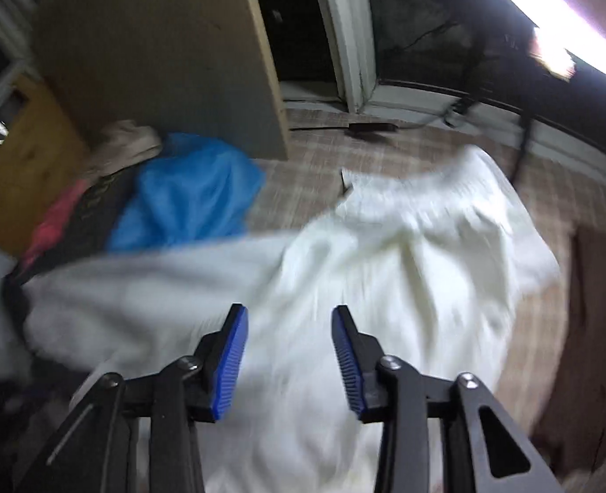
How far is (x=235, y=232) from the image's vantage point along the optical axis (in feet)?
1.043

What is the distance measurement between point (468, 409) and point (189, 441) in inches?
2.96

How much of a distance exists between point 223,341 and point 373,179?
10.67 inches

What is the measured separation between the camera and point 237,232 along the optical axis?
32.0 centimetres

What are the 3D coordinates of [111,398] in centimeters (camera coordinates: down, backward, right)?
(4.5, -5.5, -5.5)

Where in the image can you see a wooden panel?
(165, 47)

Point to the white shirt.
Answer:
(376, 280)

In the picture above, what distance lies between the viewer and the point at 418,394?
0.209 feet

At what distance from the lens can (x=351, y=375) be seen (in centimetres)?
8.3

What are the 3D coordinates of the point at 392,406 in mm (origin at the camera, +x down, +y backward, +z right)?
(44, -62, 25)

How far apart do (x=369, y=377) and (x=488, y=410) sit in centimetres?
4.2

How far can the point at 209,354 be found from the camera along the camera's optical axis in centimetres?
8.5

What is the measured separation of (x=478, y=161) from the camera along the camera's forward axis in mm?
282

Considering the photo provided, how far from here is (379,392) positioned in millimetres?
71

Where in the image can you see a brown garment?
(597,334)

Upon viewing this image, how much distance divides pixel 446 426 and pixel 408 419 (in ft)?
0.082

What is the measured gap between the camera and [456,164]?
0.957 feet
